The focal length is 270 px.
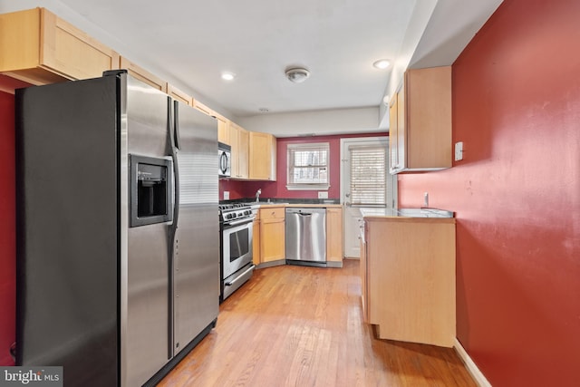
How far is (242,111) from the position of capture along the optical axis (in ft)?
14.6

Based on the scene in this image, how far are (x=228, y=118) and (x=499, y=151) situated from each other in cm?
391

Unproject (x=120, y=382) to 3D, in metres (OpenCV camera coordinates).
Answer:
(-0.88, 0.98, 1.40)

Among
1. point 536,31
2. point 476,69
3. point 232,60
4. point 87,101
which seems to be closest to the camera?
point 536,31

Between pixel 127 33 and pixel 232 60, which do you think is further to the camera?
pixel 232 60

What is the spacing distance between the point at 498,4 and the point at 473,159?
83cm

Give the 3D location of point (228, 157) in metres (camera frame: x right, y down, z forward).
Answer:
(-0.81, -0.48, 3.59)

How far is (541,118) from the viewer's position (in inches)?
44.6

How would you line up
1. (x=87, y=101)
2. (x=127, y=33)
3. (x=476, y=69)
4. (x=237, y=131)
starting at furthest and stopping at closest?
(x=237, y=131) > (x=127, y=33) > (x=476, y=69) > (x=87, y=101)

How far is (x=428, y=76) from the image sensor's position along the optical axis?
6.88ft

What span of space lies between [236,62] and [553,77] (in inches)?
98.2

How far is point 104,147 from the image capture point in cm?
141

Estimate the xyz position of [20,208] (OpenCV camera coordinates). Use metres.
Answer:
(-1.55, 0.09, 1.55)

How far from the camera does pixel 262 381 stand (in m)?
1.68

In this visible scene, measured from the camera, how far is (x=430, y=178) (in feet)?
8.36

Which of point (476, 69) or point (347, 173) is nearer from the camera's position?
point (476, 69)

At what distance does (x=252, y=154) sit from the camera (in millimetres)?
4445

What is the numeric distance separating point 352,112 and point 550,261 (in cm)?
361

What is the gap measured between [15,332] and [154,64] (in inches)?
96.2

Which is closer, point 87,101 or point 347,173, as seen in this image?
point 87,101

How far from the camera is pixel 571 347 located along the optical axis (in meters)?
0.99

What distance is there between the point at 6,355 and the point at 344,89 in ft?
12.5

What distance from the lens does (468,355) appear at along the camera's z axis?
1788 mm
